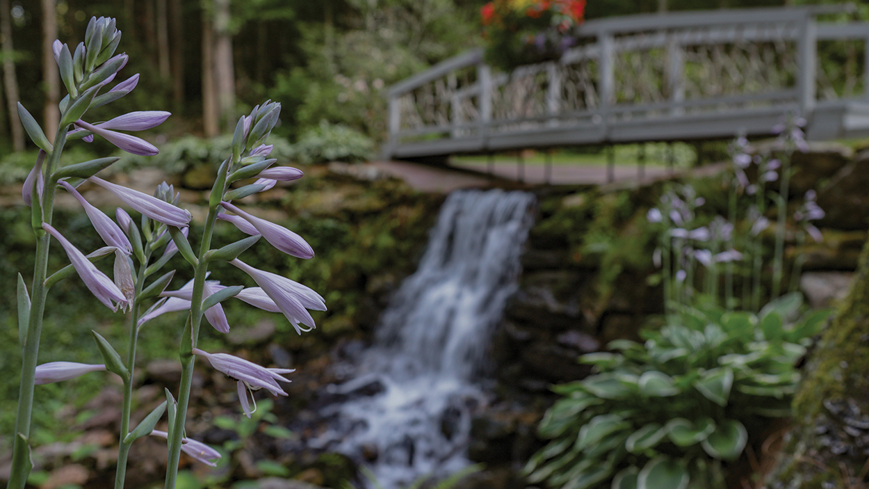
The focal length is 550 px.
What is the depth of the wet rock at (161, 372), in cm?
601.2
